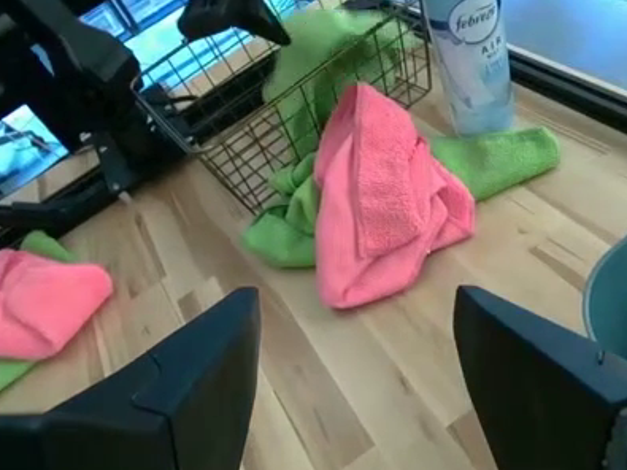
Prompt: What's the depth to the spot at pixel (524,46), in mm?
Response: 1937 mm

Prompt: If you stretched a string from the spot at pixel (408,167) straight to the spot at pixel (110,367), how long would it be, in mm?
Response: 327 mm

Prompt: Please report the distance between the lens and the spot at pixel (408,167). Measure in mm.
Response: 418 mm

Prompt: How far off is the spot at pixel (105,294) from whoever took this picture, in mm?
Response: 534 mm

